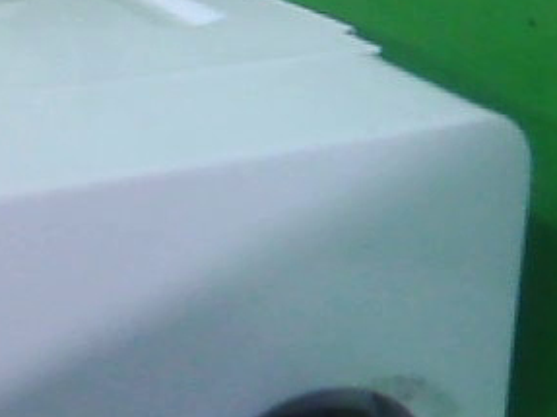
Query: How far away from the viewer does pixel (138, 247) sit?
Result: about 88 millimeters
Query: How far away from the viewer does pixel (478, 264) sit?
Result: about 108 millimeters
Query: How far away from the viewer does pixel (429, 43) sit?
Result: about 149 millimeters
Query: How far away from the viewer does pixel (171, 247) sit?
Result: about 90 millimeters
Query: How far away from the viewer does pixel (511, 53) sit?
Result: about 135 millimeters
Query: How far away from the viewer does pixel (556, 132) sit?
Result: about 127 millimeters
